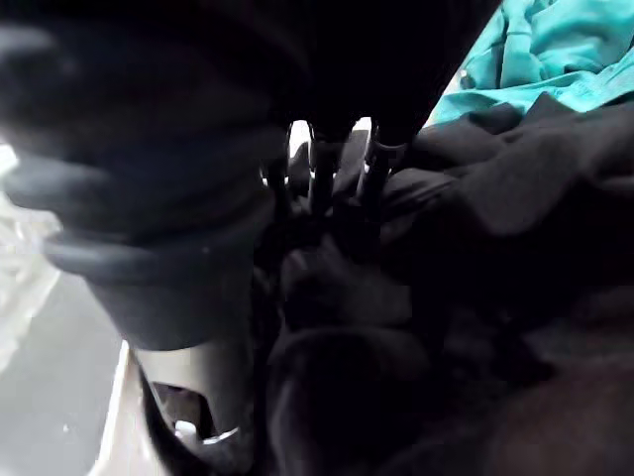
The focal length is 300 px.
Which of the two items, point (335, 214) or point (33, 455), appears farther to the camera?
point (33, 455)

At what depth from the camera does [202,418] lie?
6.8cm

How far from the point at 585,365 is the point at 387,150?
9.6cm

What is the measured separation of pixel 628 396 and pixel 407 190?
9.3 centimetres

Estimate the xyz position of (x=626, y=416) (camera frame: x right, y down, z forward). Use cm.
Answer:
(8.8, 4.6, 8.0)

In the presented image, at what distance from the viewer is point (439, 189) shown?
0.388ft

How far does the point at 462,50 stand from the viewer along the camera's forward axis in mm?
63

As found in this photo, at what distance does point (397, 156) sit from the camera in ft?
0.32

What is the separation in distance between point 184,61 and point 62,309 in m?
0.28

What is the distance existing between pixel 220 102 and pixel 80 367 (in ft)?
0.90

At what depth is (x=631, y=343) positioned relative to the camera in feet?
0.31

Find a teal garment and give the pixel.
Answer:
[555,45]

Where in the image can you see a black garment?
(475, 198)

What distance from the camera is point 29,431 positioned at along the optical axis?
7.40 inches

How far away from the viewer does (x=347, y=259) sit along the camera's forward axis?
0.404 ft

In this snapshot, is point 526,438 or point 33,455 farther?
point 33,455

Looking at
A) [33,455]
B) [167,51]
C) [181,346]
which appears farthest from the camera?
[33,455]

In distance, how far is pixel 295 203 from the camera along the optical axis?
0.13m

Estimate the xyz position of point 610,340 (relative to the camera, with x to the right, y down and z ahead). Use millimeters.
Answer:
(101, 30, 99)
